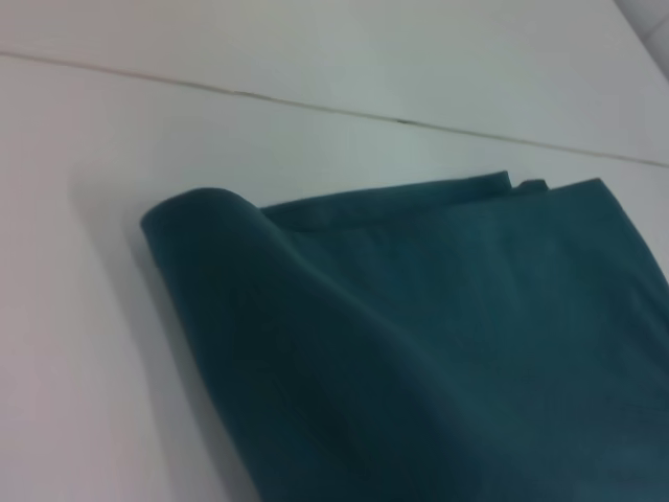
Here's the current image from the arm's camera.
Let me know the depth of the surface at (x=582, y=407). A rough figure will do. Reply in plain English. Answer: The depth is 13in.
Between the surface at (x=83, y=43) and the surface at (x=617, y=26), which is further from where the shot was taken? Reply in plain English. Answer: That would be the surface at (x=617, y=26).
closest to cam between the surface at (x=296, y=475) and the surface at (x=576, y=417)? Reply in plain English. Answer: Going with the surface at (x=296, y=475).
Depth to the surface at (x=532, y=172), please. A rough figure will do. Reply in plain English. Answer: The surface at (x=532, y=172) sits about 17in away.
